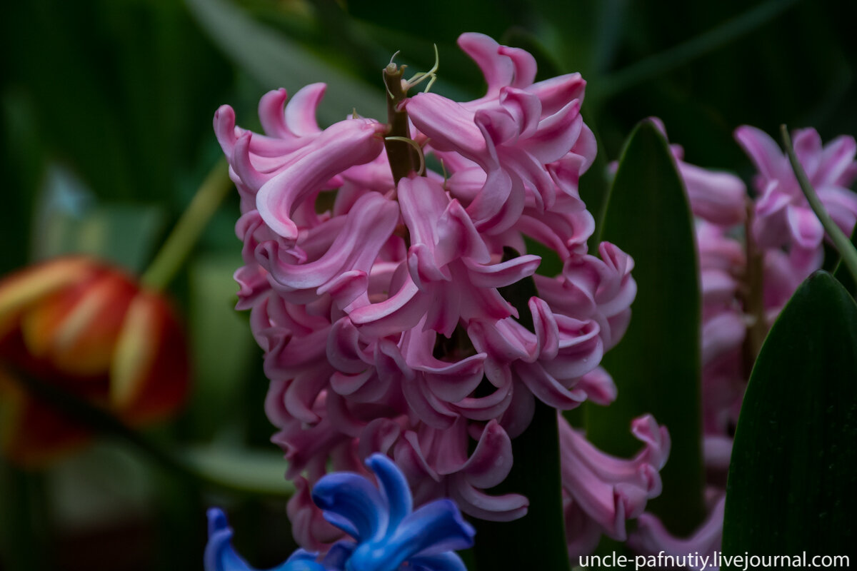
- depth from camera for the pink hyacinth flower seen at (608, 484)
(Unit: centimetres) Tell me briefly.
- Roughly 26.4 cm.
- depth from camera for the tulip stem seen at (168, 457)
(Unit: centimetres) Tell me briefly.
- Roughly 41.1 cm.
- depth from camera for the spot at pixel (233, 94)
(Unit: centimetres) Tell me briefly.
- Roughly 62.3 cm.
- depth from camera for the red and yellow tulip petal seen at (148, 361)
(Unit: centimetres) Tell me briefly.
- Roughly 44.6 cm.
